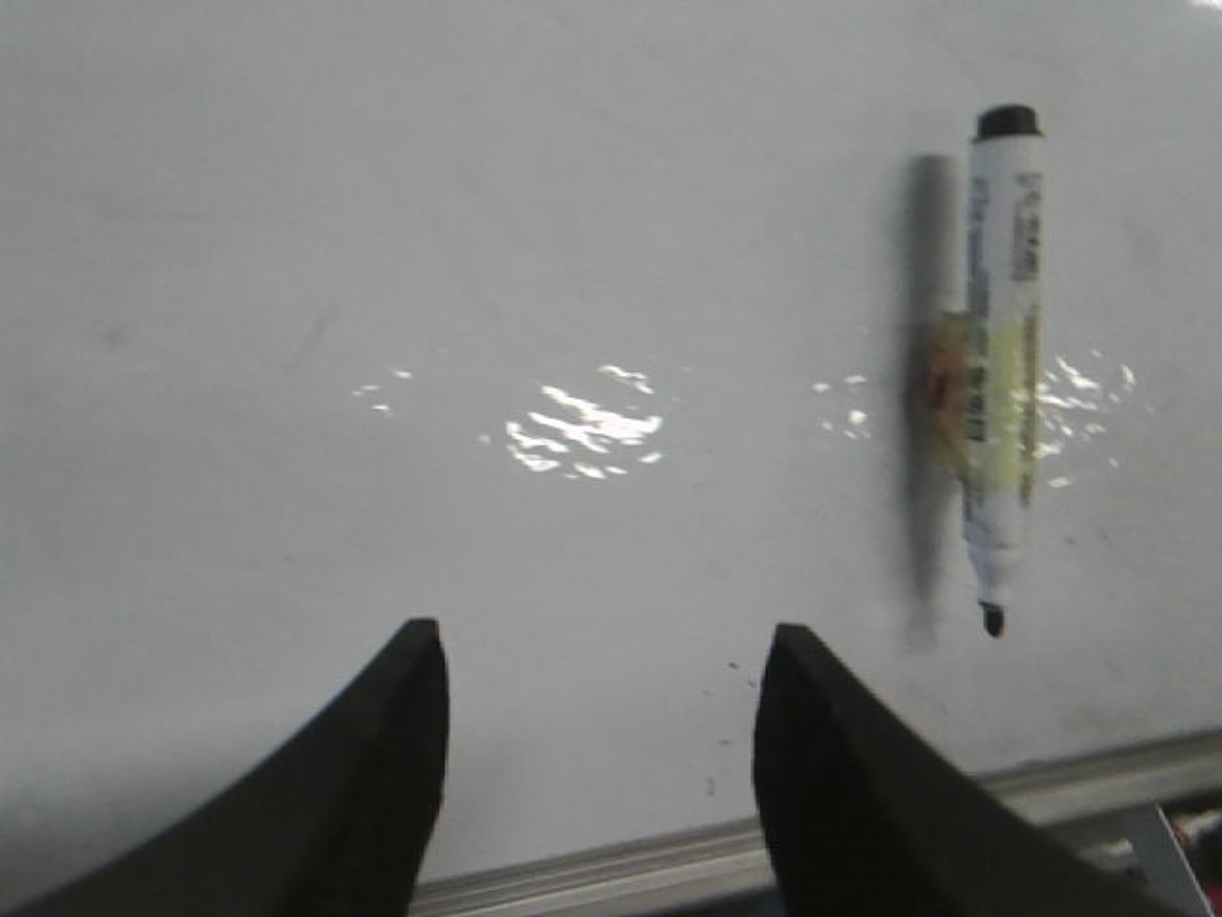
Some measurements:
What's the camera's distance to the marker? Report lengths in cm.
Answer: 22.1
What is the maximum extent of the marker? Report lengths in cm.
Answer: 13.0
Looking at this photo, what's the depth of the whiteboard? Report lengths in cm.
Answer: 20.6
